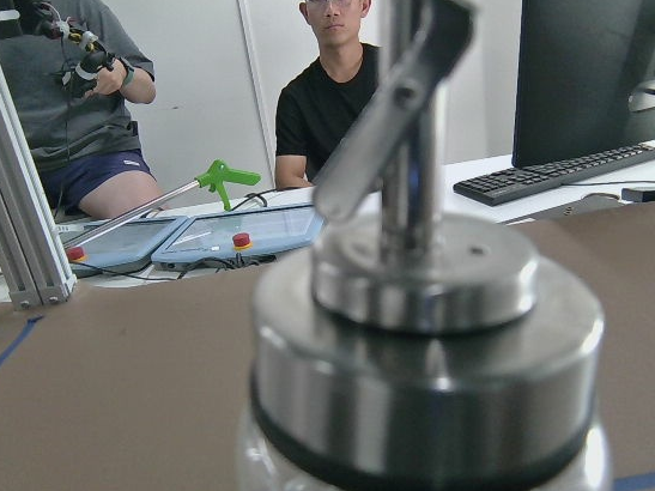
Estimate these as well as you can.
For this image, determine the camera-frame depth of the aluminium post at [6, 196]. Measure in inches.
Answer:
23.8 inches
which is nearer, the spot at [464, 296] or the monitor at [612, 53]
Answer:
the spot at [464, 296]
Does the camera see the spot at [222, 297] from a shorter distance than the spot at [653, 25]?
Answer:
yes
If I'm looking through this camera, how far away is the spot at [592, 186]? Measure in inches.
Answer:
41.1 inches
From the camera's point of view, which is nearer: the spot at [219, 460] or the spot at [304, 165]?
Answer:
the spot at [219, 460]
